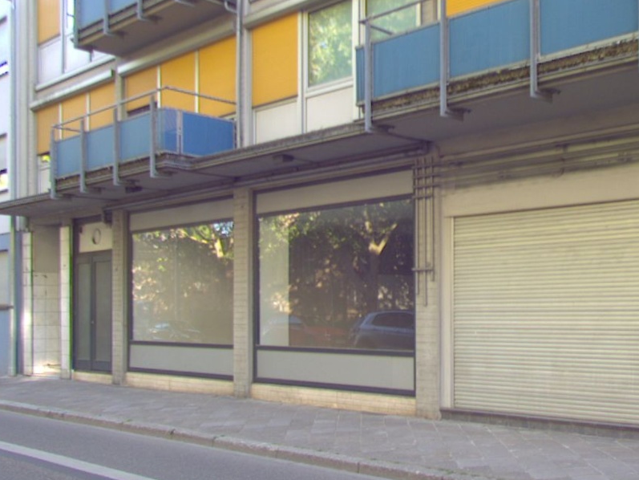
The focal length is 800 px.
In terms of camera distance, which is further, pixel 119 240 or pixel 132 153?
pixel 119 240

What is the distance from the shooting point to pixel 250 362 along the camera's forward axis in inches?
519

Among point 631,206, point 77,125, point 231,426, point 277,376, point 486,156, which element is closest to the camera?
point 631,206

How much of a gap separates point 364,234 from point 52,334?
7.78 meters

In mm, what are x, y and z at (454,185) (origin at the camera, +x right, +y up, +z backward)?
(1763, 690, -10334)

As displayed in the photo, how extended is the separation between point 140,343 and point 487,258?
8757mm

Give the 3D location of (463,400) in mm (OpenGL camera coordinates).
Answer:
(1858, -1995, -9995)

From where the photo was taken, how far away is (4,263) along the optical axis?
2062cm

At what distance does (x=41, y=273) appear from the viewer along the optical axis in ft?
63.4

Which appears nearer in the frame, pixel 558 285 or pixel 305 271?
pixel 558 285

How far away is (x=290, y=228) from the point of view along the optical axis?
14477 mm

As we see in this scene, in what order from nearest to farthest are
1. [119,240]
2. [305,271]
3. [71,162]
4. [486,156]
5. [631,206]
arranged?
[631,206], [486,156], [71,162], [119,240], [305,271]

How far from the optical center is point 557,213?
9182mm

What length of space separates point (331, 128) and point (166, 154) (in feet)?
8.52

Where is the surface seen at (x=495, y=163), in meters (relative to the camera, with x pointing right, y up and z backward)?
(2.17, 0.91, -9.76)

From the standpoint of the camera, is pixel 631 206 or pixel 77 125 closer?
pixel 631 206

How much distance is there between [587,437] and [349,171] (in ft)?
16.5

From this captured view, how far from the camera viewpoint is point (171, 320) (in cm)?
1687

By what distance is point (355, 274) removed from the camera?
20567 millimetres

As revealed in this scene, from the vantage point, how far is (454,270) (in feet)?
33.7

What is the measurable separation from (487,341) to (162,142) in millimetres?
5941

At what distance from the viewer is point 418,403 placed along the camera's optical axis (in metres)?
10.5

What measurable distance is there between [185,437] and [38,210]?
906 centimetres
